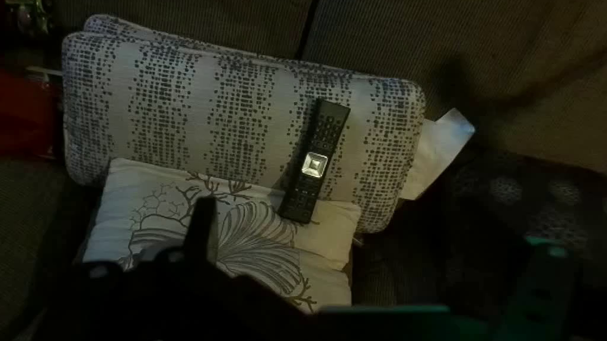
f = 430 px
Q1. the remote control broader than 0.11 meters
A1. no

Q2. How far does the remote control extend at its longest? Round it.
A2. It's 0.19 meters long.

Q3. How distant is the flat grey-speckled white cushion at <174, 106> from the shell-motif white cushion at <252, 235>? Round it.
A3. They're about 0.23 meters apart.

